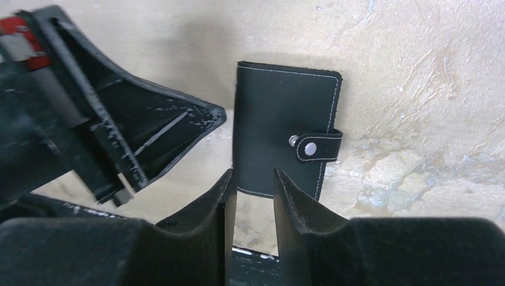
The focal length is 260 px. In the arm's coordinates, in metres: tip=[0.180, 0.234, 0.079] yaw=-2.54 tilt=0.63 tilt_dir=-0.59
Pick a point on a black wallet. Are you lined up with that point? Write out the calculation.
Black wallet: at (286, 138)
Where the gripper would land if it went straight down: (274, 146)
Gap right in the picture: about 0.010 m
Gap up in the picture: about 0.007 m
Picture right, in the arm's axes = (cos(yaw), sin(yaw)) = (cos(-2.54), sin(-2.54)) = (-0.824, -0.566)
Picture up, in the arm's axes = (-sin(yaw), cos(yaw)) = (0.566, -0.824)
Move = gap right * picture right + gap up * picture up = 0.010 * (-0.824, -0.566) + 0.007 * (0.566, -0.824) = (-0.004, -0.011) m
New position = tip + move = (0.180, 0.234) + (-0.004, -0.011) = (0.176, 0.223) m
Distance to move = sqrt((-0.004)^2 + (-0.011)^2) = 0.012 m
Lined up (within 0.02 m)? 0.012 < 0.02, so yes
